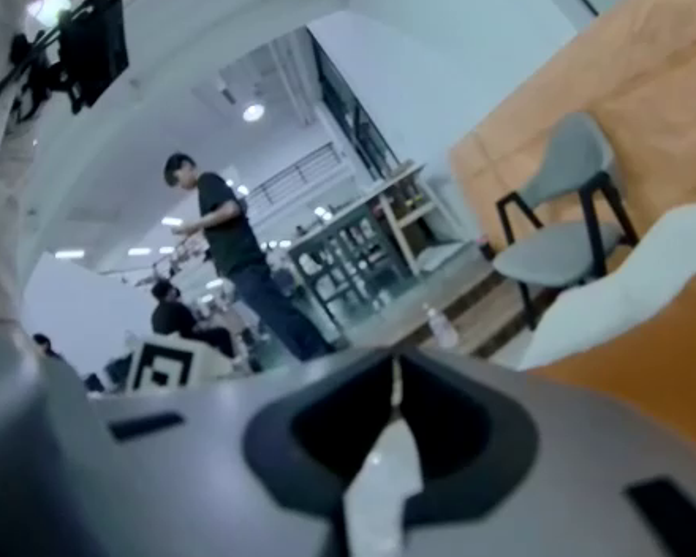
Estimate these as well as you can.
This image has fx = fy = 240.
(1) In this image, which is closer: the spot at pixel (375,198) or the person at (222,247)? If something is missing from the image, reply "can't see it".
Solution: The person at (222,247).
